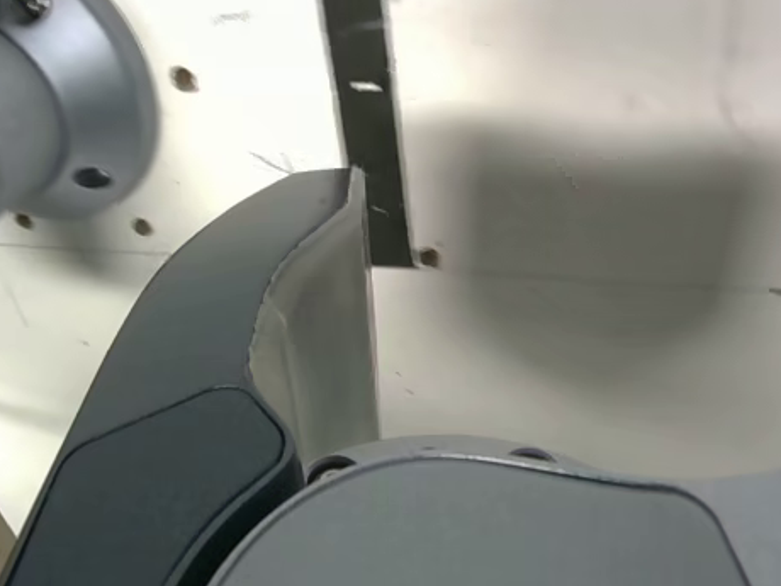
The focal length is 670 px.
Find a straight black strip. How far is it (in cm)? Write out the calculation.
Pixel: (352, 48)
Edge pixels: (329, 52), (388, 42)
Size in pixels = √((388 − 329)² + (52 − 42)²) = 60 px
Actual size ≈ 1.8 cm
Distance from the camera = focal length × actual size / size in pixels = 670 × 1.8 / 60 = 20.1 cm
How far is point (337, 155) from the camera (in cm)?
22.2
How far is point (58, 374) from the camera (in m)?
0.333
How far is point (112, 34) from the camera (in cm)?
21.0
